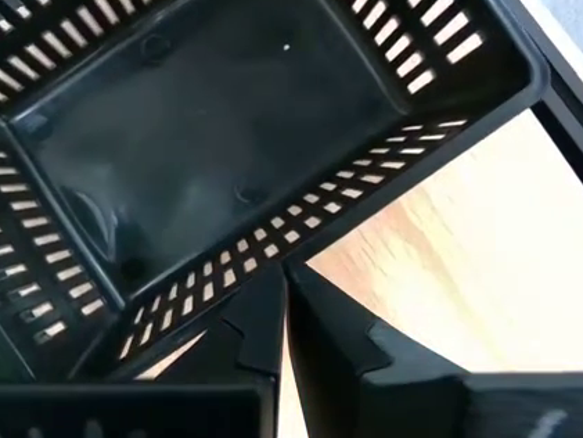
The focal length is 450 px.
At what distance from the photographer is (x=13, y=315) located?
0.12 metres

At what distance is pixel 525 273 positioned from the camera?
0.19 meters

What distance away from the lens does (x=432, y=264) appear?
0.19 meters

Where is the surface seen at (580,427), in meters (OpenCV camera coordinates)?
(0.024, 0.017, 0.040)

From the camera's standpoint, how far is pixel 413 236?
190 mm

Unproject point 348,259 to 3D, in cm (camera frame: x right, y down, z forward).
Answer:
(2.3, 1.7, 18.8)

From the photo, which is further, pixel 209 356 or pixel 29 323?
pixel 29 323

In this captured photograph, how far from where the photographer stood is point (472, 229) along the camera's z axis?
0.19 m

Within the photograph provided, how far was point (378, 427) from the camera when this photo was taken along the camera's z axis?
5.5 centimetres

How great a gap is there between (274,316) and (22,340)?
0.08 metres

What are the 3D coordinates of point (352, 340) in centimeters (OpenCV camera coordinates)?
(0.9, 1.8, 6.9)

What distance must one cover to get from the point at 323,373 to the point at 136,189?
13.9cm

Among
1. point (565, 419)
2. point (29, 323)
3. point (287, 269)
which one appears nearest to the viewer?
point (565, 419)

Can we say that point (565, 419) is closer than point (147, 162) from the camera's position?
Yes

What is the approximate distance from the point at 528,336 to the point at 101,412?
19.5 cm

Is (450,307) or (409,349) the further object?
(450,307)

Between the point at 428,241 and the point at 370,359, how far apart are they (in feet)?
0.44

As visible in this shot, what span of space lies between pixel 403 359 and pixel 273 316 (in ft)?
0.07

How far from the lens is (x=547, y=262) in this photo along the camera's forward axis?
192 mm

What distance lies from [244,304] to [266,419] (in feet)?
0.14

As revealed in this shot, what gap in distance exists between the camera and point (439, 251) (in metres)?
0.19

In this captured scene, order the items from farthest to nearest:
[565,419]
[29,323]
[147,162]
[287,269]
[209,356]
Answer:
1. [147,162]
2. [29,323]
3. [287,269]
4. [209,356]
5. [565,419]

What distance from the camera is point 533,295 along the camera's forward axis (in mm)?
191
